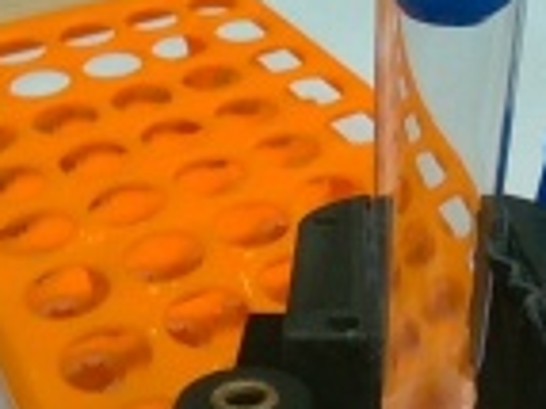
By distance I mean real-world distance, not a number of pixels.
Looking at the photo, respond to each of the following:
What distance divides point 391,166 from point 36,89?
208 millimetres

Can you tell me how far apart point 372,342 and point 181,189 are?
5.51 inches

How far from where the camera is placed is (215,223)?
0.664 ft

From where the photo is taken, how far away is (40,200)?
0.210 meters

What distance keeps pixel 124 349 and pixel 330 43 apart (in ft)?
0.762

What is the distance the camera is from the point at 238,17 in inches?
11.36

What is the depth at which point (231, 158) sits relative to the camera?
0.222 meters

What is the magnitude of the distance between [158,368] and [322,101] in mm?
124

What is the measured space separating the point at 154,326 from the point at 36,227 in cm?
4.7

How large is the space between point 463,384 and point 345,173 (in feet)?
0.442

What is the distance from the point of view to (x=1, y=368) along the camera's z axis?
171 mm

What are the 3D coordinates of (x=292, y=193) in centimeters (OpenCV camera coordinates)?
(0.5, -0.3, 21.0)

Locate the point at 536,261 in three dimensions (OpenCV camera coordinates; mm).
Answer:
(27, 6, 82)

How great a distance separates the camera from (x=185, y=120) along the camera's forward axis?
23.7cm

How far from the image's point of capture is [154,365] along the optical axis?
167 millimetres

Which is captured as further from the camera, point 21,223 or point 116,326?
point 21,223

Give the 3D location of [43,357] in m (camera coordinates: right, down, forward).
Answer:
(-0.045, 0.031, 0.169)

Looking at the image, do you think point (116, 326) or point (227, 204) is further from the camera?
point (227, 204)

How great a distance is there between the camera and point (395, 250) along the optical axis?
76mm

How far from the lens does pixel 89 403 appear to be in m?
0.159
